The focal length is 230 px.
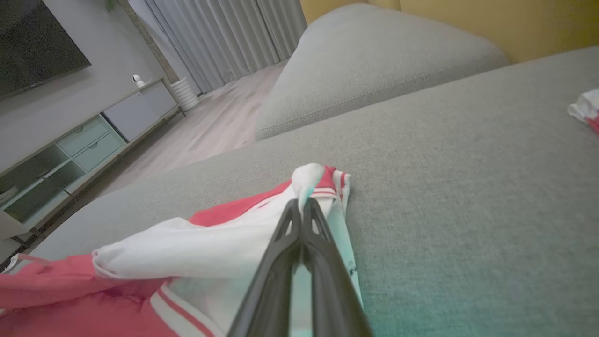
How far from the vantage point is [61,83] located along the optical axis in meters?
1.910

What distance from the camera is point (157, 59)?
2.784 meters

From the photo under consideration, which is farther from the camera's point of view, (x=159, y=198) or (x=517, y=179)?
(x=159, y=198)

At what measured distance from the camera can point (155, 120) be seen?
2.397 metres

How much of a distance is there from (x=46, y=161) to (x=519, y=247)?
2317 millimetres

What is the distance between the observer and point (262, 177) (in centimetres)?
25.6

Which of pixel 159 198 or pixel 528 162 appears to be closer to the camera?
pixel 528 162

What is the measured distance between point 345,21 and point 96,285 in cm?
136.1

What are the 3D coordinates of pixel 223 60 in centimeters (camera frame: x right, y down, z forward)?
(-111.9, -186.3, 335.0)

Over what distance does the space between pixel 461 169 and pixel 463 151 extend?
21mm

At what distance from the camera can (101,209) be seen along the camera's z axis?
0.410 meters

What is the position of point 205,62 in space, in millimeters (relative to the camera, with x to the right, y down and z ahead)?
(-1397, -1846, 3389)

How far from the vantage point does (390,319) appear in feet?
0.372

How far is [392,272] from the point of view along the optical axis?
5.08 inches

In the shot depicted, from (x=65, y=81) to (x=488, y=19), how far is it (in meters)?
2.940

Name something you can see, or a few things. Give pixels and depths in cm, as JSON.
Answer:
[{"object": "white panel", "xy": [196, 253], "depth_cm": 12.3}]

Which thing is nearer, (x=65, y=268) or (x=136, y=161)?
(x=65, y=268)

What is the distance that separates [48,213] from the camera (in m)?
1.470
